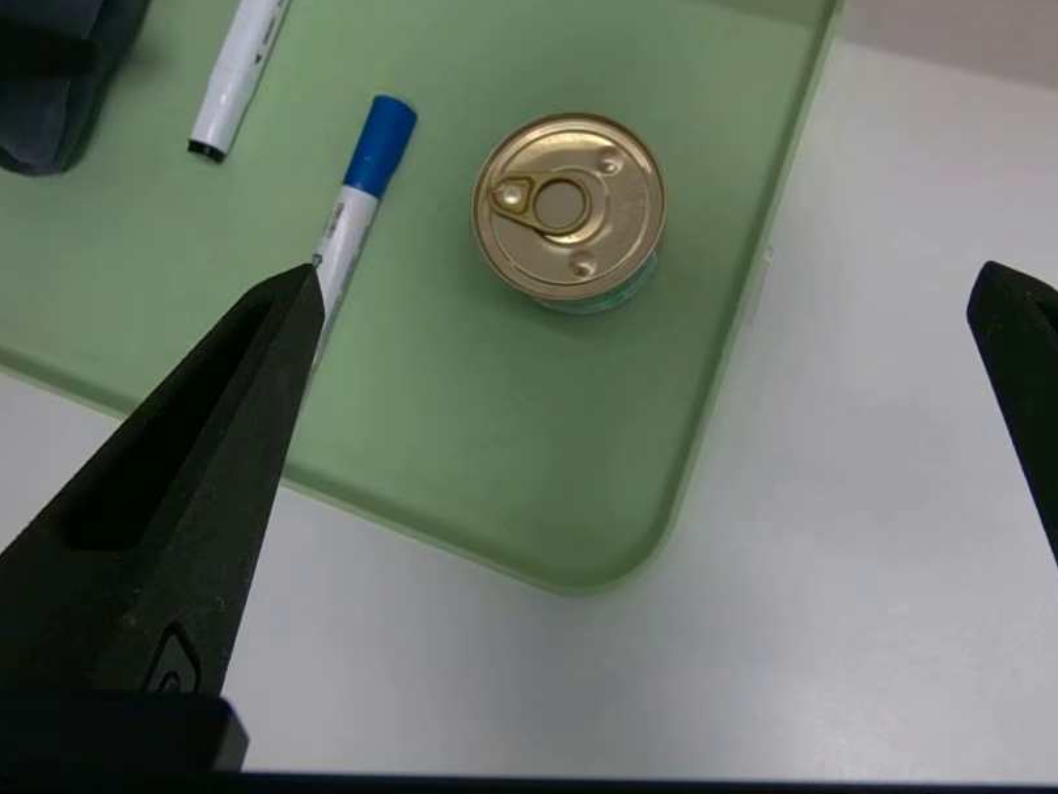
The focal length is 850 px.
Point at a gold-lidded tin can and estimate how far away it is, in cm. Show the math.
Position in the image: (571, 193)
Endpoints: (547, 305), (591, 115)
Size in the image = sqrt((591 - 547)^2 + (305 - 115)^2) = 195 px
Physical size ≈ 6.7 cm
Depth = focal length * physical size / size in the image = 850 * 6.7 / 195 = 29.2 cm
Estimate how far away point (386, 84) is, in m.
0.347
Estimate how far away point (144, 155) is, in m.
0.358
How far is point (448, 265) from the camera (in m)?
0.328
